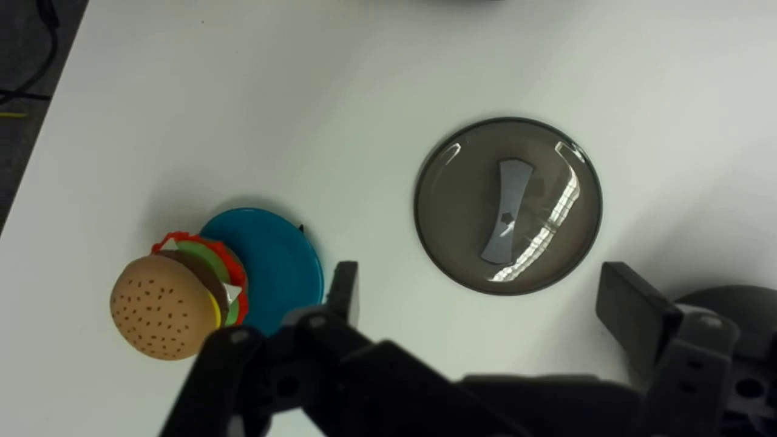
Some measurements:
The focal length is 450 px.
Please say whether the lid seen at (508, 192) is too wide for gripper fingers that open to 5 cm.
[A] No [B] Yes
B
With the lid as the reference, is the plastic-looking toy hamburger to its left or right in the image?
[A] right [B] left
B
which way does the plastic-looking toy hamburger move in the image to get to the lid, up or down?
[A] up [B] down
A
